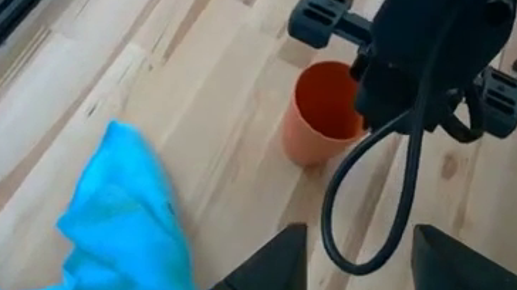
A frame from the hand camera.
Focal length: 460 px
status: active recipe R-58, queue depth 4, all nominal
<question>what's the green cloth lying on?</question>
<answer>The cloth is actually blue, and it's lying on a wooden surface.</answer>
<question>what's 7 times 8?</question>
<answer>7 times 8 is 56.</answer>
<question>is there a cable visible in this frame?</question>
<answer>Yes, a black cable loops down in front of the camera.</answer>
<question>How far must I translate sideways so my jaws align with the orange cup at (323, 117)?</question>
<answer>Left: 1.4 centimeters</answer>
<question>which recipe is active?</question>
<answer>R-58</answer>
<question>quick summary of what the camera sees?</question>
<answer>A light wooden surface with a blue cloth and an orange cup on it, plus black gripper parts and a looped cable in the foreground.</answer>
